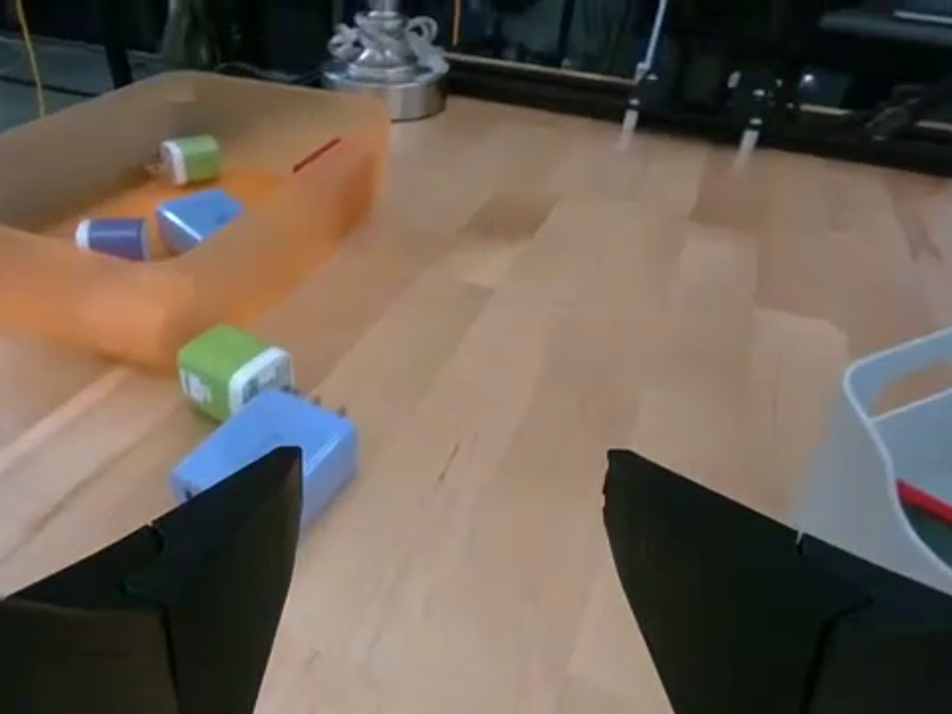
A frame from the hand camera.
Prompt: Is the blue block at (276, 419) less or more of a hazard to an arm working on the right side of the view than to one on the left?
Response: less

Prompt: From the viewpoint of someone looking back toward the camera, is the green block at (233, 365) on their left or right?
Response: right

